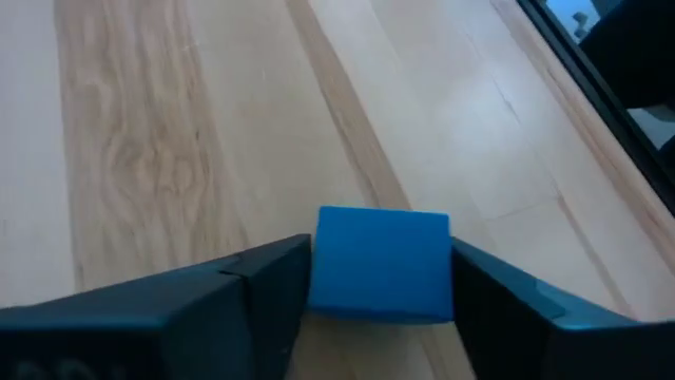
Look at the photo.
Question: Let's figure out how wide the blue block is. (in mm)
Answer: 37 mm

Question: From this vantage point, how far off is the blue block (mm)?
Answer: 93 mm

